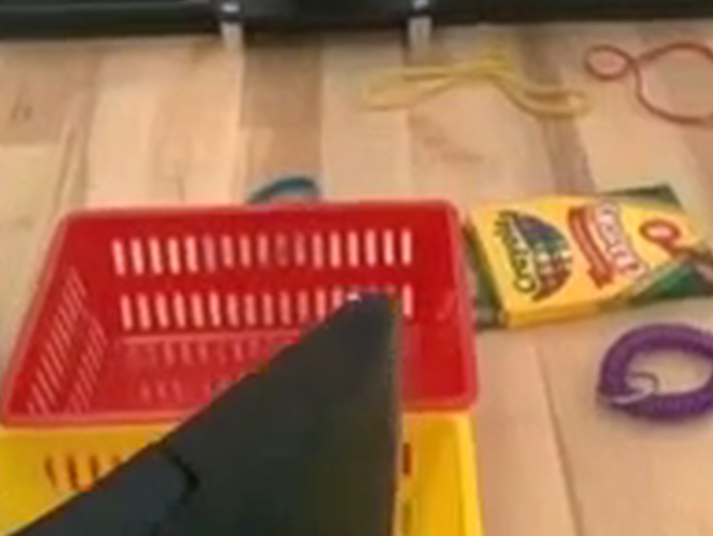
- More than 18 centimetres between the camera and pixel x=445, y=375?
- yes
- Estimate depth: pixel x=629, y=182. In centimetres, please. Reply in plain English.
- Pixel x=629, y=182 sits about 57.2 centimetres away.
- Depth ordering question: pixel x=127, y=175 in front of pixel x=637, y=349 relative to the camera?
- no
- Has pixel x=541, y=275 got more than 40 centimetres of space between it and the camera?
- yes
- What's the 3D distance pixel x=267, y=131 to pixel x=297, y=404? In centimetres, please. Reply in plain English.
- 54.8 centimetres or so.
